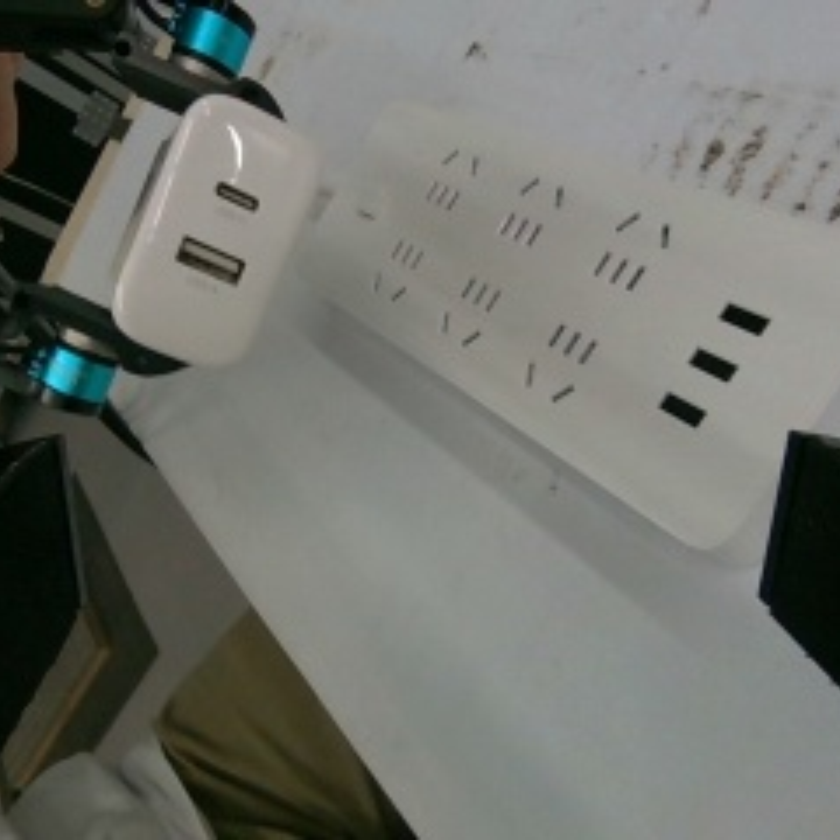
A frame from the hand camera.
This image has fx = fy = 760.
Shove the white charger toward the white power strip: does it go right or left in this picture?
A) left
B) right
=> B
If this photo were flipped vertically, which side of the white power strip would the white charger appear on, right or left?
A) right
B) left
=> B
Adding atmospheric haze in post, where far objects fade toward gray, which of the white power strip or the white charger would keep more of its original color?
A) the white power strip
B) the white charger
=> B
Would it be a mistake to say the white charger is farther from the camera than the white power strip?
A) no
B) yes
=> B
